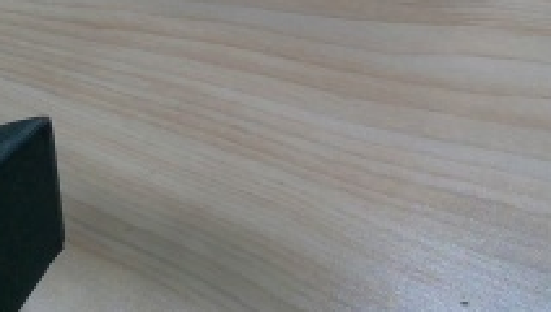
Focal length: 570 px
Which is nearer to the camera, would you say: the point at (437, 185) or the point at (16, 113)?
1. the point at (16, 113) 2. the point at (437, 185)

2

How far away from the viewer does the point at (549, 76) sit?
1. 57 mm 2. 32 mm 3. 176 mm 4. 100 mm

3

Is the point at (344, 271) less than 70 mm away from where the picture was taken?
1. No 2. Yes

1

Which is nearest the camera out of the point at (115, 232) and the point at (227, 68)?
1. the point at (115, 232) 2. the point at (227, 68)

1

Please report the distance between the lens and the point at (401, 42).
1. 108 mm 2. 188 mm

2

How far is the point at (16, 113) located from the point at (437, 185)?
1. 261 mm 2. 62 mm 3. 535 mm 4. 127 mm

4

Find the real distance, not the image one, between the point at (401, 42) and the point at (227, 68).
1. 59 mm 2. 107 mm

1

